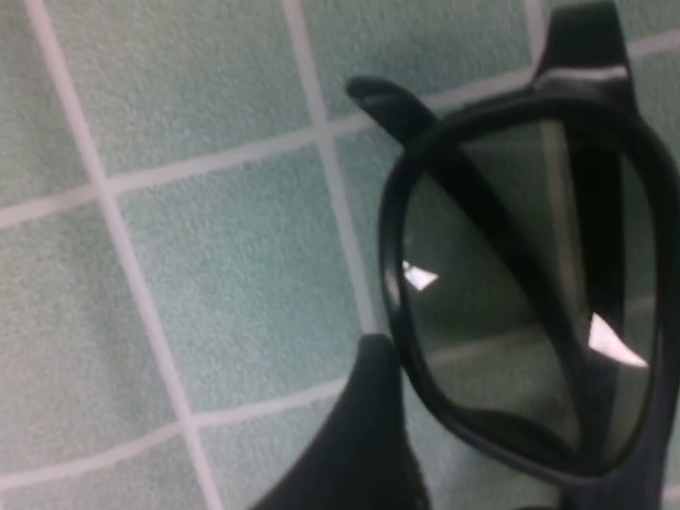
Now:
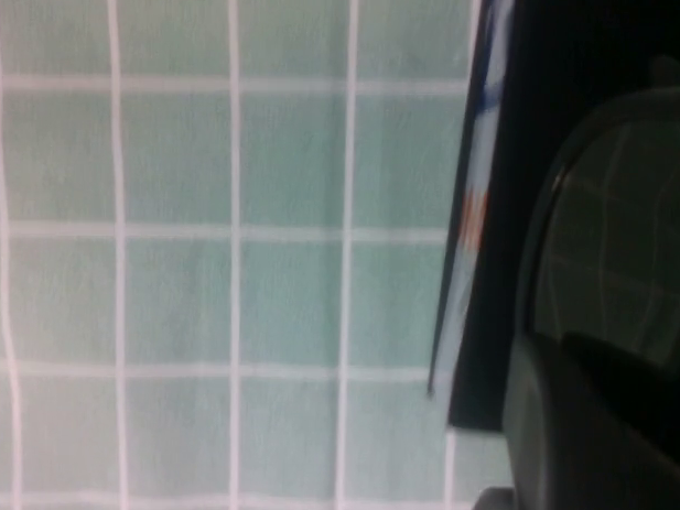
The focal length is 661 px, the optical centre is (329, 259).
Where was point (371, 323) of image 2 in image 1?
out of view
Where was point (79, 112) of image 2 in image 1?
out of view
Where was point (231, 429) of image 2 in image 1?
out of view
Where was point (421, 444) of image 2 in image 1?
out of view
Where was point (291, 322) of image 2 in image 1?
out of view
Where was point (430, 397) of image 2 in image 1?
out of view
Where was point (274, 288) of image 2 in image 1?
out of view
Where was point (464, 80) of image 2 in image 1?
out of view
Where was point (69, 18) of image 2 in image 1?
out of view
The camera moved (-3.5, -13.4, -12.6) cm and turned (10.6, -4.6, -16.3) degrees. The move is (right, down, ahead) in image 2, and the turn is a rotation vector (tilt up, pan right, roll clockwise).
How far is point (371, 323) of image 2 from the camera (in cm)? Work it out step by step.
In image 1: out of view, so can't triangulate
Depth by eye ~ 23.1 cm
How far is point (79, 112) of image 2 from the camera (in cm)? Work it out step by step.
In image 1: out of view, so can't triangulate
Depth by eye ~ 22.4 cm
